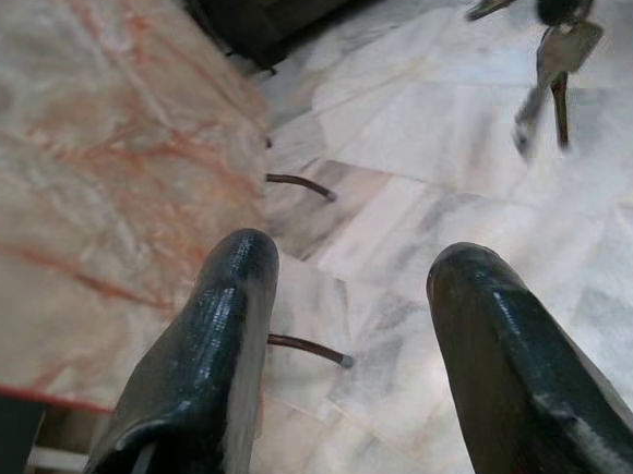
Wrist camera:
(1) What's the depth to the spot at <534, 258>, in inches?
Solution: 33.5 in, roughly.
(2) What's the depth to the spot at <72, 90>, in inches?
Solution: 25.1 in, roughly.
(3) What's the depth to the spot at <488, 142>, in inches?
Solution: 41.0 in, roughly.
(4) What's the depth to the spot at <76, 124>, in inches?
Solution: 24.4 in, roughly.
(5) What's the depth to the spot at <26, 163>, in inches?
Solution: 21.0 in, roughly.
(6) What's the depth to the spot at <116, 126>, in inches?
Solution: 26.9 in, roughly.
